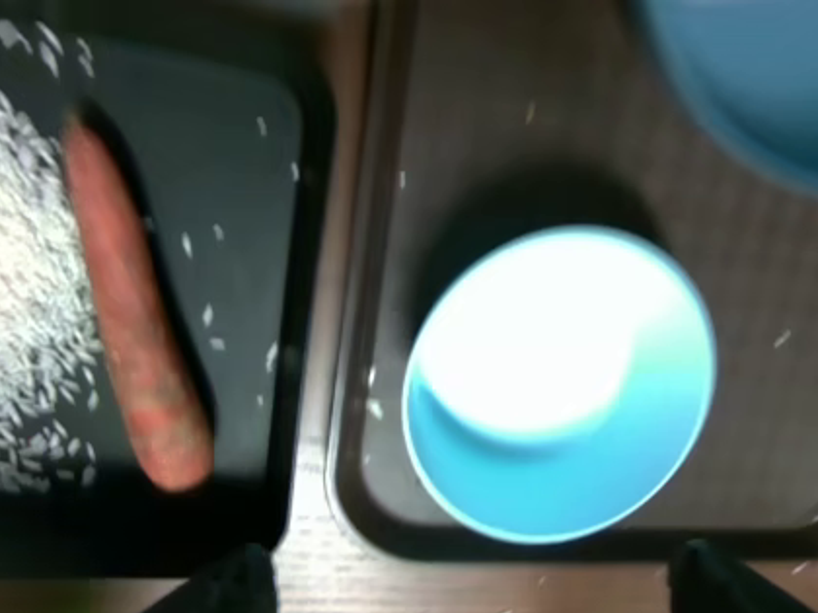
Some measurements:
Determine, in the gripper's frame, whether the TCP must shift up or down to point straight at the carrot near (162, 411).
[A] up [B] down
B
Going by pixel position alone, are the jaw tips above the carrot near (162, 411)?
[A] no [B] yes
A
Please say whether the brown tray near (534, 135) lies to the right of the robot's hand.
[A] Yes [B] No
A
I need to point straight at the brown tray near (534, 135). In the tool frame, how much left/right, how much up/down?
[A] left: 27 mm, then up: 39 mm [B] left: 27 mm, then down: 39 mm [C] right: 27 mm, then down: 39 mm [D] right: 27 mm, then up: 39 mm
D
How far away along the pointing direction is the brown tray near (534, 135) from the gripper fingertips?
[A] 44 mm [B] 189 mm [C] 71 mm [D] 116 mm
B
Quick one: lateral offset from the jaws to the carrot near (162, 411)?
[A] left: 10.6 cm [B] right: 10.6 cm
A
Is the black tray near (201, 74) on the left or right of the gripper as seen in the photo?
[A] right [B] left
B
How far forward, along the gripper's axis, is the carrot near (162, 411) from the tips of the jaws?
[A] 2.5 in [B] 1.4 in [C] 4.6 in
C
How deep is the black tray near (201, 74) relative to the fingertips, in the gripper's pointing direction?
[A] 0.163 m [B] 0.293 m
A
